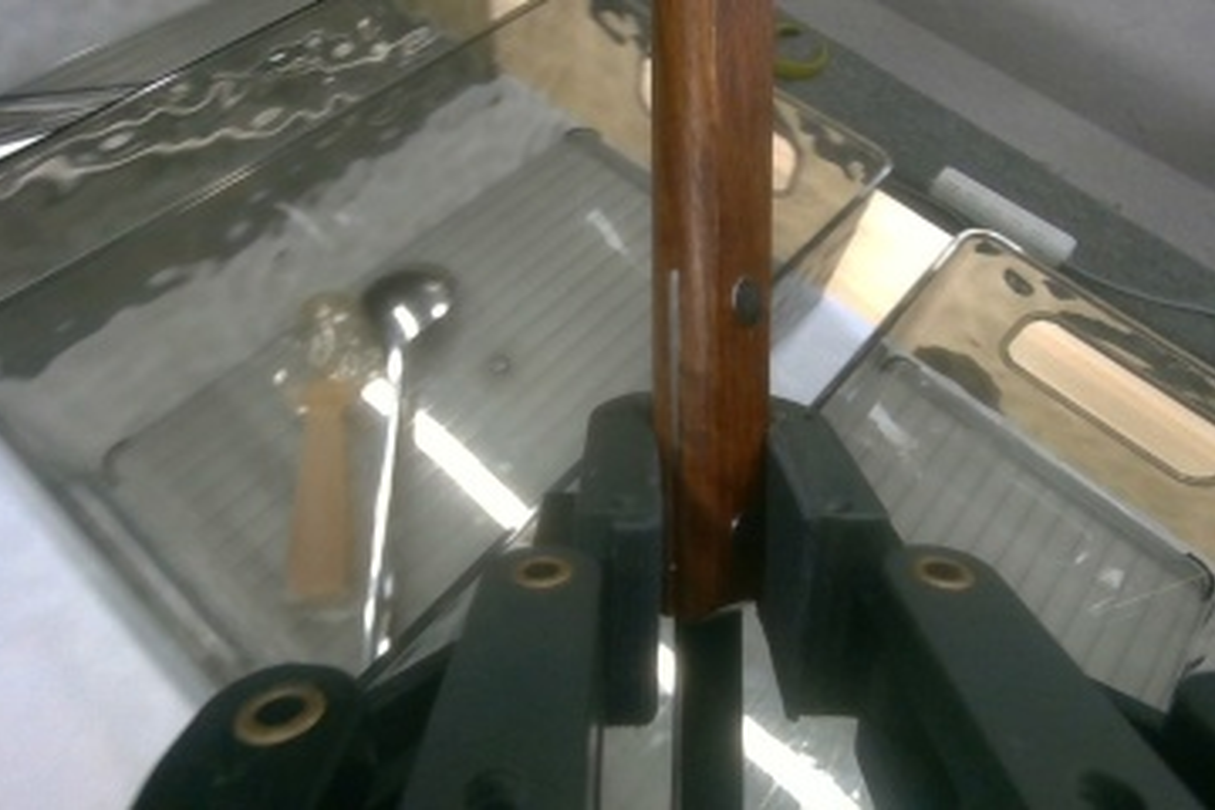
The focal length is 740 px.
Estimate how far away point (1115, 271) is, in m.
1.308
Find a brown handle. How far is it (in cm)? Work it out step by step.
Location: (322, 531)
Opposite edges: (316, 603), (336, 378)
Size in pixels = √((336 - 316)² + (603 - 378)²) = 226 px
Actual size ≈ 8.3 cm
Depth = focal length · actual size / size in pixels = 740 · 8.3 / 226 = 27.2 cm
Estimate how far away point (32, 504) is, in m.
0.251
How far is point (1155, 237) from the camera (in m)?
1.359
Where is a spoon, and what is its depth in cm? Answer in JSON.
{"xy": [406, 302], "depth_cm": 29.3}
